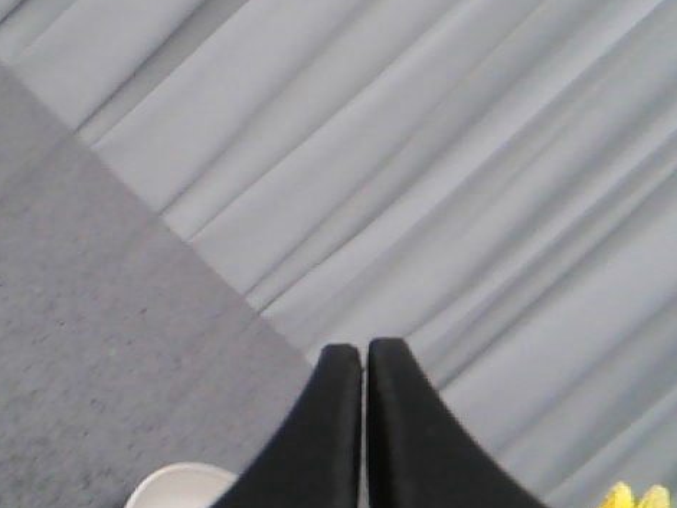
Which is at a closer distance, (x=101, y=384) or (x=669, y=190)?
(x=101, y=384)

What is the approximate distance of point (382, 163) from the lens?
0.790 m

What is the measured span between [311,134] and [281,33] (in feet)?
0.361

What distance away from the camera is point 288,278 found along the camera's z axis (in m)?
0.818

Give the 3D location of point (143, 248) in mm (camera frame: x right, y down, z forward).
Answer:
(-184, -6, 682)

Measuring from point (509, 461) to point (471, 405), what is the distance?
10.2 cm

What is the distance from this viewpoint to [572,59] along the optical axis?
2.454 ft

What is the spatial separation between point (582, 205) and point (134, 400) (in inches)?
21.02

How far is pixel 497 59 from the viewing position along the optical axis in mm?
755

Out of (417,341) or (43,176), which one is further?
(417,341)

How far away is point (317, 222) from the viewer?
2.621 ft

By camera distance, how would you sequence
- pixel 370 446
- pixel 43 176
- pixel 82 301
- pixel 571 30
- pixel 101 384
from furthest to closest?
pixel 571 30 > pixel 43 176 > pixel 82 301 > pixel 101 384 > pixel 370 446

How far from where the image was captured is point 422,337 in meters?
0.822

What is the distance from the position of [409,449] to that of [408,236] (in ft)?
2.352

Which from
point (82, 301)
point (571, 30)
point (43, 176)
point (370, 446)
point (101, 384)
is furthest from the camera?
point (571, 30)

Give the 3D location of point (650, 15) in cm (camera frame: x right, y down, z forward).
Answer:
(33.1, -25.4, 74.0)

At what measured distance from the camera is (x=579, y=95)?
762mm

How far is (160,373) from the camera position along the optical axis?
0.522 m

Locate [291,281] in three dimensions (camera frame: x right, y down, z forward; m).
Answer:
(-0.053, 0.031, 0.818)

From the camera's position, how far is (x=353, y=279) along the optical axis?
80.3 centimetres

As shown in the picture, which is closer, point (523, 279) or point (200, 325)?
point (200, 325)

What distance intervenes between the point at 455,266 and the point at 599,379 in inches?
9.03

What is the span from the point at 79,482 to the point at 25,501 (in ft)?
0.124
